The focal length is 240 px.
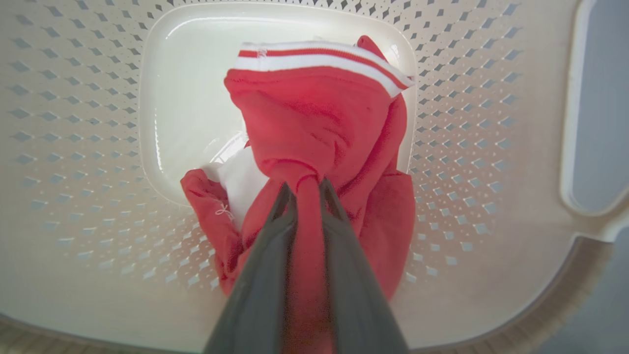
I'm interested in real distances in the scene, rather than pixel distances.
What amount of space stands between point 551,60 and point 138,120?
298 mm

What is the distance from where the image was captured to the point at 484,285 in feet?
0.404

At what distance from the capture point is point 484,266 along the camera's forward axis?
131 mm

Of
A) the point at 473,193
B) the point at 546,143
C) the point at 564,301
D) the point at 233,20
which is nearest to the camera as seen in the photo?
the point at 564,301

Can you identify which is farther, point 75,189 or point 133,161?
point 133,161

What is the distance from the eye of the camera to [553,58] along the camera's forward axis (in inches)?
4.62

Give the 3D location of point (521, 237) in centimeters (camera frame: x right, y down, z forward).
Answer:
(11.1, 3.7, 12.4)

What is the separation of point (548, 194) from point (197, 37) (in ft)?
0.922

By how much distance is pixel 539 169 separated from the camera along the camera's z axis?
0.123 meters

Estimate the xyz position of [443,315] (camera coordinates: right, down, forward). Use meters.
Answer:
(0.066, 0.074, 0.118)

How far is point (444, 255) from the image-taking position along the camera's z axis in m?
0.154

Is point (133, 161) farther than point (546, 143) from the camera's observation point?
Yes

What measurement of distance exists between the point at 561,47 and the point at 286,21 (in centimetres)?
19.7

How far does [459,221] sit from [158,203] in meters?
0.241

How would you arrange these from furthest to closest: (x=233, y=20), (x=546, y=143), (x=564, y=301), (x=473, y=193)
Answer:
1. (x=233, y=20)
2. (x=473, y=193)
3. (x=546, y=143)
4. (x=564, y=301)

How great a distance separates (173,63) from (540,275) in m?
0.298

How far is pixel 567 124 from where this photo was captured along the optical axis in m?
0.112

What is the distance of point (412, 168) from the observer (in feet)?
0.725

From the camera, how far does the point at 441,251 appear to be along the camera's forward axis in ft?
0.517

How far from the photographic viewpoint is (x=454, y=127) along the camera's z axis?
0.183 metres

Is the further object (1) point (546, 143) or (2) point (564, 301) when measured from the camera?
(1) point (546, 143)

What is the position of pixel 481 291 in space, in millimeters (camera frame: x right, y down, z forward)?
(88, 64, 121)
